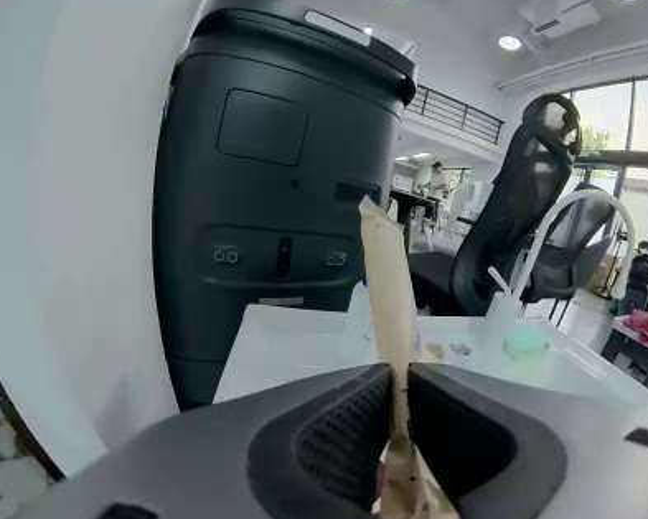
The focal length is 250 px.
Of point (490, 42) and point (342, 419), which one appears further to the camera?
point (490, 42)

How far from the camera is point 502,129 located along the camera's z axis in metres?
4.382

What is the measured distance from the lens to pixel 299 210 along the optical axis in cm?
50.5

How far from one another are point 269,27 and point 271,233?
38.4 centimetres

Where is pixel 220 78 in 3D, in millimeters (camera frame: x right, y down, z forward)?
(-202, -313, 387)

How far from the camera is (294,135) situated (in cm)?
45.2

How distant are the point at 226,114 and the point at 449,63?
6.032 meters

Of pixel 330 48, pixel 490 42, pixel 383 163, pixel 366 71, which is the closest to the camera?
pixel 330 48

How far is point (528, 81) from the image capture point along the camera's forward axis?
11.100 ft

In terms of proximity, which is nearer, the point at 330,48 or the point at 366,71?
the point at 330,48

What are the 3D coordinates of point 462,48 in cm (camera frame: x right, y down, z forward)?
(267.4, -461.1, 373.3)

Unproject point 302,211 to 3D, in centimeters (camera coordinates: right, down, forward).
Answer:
(-4.5, -9.6, 50.8)

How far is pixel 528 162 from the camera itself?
1.600ft

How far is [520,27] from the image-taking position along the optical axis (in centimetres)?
263.6

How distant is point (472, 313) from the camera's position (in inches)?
26.19

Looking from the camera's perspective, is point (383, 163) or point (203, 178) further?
point (383, 163)

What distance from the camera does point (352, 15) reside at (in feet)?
12.525

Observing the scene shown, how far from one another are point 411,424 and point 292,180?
0.458m

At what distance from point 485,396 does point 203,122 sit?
0.522 meters

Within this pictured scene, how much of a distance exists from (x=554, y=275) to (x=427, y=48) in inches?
219.70

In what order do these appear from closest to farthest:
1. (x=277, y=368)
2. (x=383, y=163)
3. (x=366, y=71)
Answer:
(x=277, y=368)
(x=366, y=71)
(x=383, y=163)

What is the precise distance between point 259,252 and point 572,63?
5.956 m

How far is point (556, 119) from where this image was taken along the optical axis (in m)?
0.467
